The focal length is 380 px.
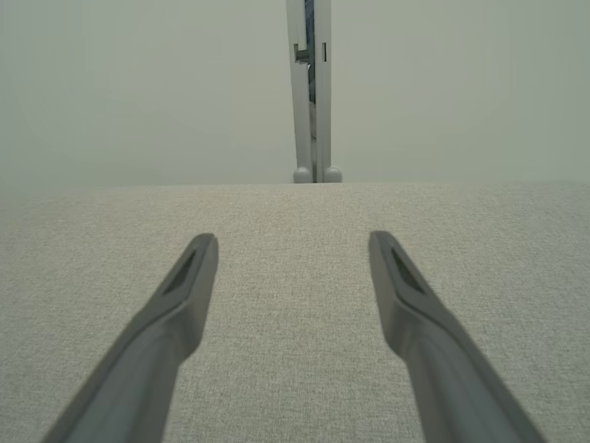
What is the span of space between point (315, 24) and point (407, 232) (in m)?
0.530

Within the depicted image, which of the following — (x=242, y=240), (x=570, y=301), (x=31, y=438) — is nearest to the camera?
(x=31, y=438)

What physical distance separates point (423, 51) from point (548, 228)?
48.0 centimetres

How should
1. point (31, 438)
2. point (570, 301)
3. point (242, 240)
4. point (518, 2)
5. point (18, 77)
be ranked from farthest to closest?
1. point (18, 77)
2. point (518, 2)
3. point (242, 240)
4. point (570, 301)
5. point (31, 438)

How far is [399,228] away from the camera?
0.388 m

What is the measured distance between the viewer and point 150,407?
6.6 centimetres

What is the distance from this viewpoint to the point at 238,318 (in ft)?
0.946

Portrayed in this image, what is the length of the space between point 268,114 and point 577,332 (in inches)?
26.93

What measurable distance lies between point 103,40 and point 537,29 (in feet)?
2.775

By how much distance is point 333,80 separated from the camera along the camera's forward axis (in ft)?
2.538

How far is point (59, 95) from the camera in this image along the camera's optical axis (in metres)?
0.843

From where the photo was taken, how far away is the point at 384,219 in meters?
0.404

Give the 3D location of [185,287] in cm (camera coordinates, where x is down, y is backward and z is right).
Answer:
(1.5, -8.8, -2.5)

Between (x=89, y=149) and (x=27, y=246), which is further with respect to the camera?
(x=89, y=149)

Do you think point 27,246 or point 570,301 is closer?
point 570,301

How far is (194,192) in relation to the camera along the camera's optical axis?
1.602 ft

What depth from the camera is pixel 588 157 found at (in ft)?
2.598

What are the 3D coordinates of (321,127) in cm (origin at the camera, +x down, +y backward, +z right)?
(-20.1, -82.8, 5.8)

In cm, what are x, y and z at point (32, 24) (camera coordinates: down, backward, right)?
(-41.9, -77.0, -55.7)

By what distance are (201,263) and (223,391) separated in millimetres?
175

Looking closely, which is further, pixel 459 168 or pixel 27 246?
pixel 459 168

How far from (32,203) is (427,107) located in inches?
28.09

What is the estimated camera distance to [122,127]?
0.867m
